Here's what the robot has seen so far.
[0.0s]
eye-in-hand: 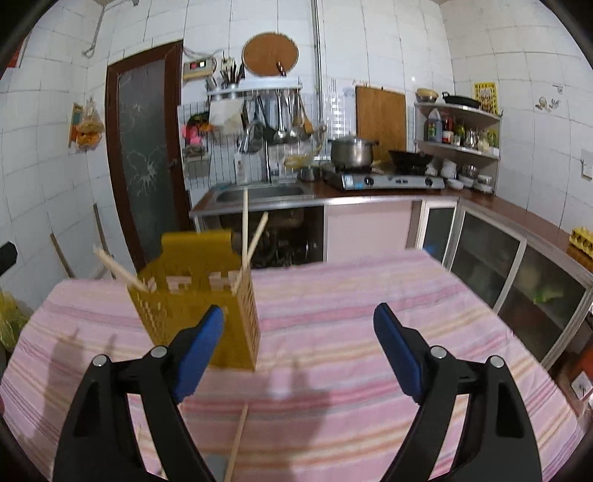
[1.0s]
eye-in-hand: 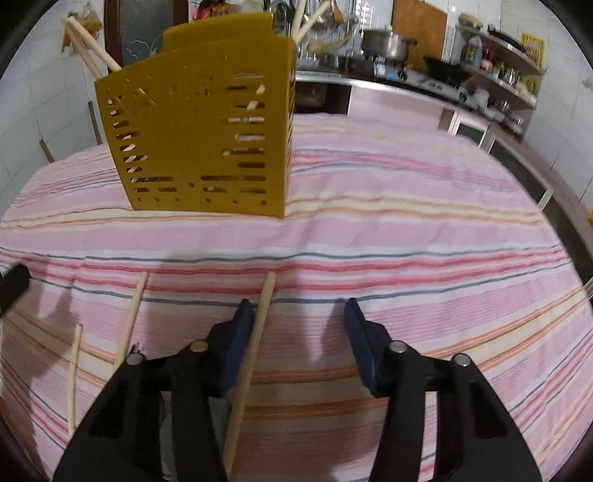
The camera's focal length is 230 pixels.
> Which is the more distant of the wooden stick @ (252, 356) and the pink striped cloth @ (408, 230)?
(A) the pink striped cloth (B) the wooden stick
A
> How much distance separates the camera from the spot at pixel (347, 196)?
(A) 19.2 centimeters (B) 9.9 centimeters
A
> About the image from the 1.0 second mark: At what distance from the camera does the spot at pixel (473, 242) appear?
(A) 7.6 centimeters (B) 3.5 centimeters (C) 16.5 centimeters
C
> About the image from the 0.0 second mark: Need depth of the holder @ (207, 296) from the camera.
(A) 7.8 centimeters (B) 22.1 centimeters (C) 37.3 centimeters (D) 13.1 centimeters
B
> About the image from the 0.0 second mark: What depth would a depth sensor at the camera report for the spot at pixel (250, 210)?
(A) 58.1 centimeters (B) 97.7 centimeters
B
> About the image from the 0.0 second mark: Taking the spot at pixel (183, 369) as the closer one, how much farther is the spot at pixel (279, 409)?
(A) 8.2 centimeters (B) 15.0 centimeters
B
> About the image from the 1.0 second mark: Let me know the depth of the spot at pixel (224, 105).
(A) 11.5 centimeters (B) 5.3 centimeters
A
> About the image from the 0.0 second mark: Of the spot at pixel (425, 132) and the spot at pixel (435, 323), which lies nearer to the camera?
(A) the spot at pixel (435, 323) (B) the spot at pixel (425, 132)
A
